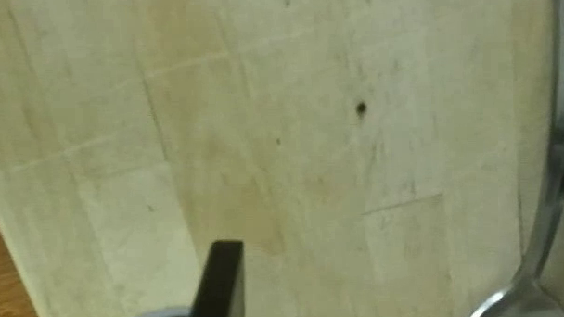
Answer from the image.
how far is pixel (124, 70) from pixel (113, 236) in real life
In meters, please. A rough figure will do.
0.04
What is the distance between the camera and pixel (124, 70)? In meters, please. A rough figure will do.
0.16
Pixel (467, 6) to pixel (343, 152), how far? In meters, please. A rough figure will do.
0.05
